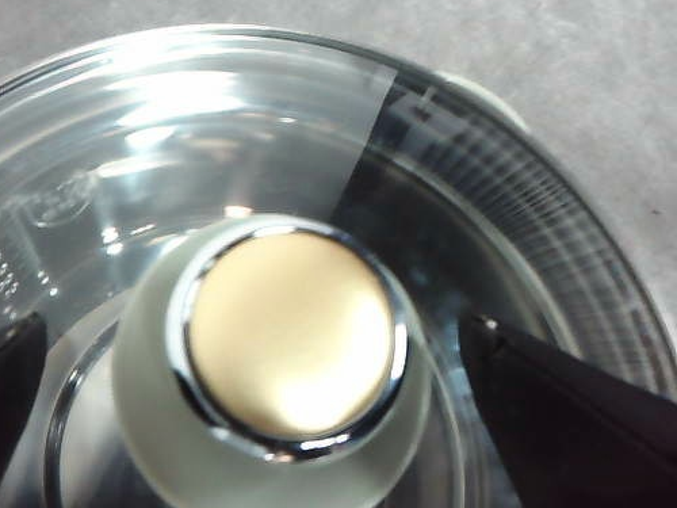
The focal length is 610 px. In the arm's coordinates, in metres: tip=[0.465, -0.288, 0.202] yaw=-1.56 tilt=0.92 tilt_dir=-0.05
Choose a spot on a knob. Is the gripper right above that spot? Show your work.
Knob: pixel (286, 355)
Where the gripper would land: (253, 329)
Gap right in the image ≈ 0.006 m
Gap up in the image ≈ -0.009 m
Image right, in the arm's axes = (cos(yaw), sin(yaw)) = (cos(-1.56), sin(-1.56)) = (0.011, -1.000)
Image up, in the arm's axes = (-sin(yaw), cos(yaw)) = (1.000, 0.011)
Move = gap right × image right + gap up × image up = 0.006 × (0.011, -1.000) + (-0.009) × (1.000, 0.011) = (-0.009, -0.006) m
New position = tip + move = (0.465, -0.288) + (-0.009, -0.006) = (0.456, -0.294) m
Distance to move = √((-0.009)² + (-0.006)²) = 0.011 m
Lined up (within 0.02 m)? 0.011 < 0.02, so yes
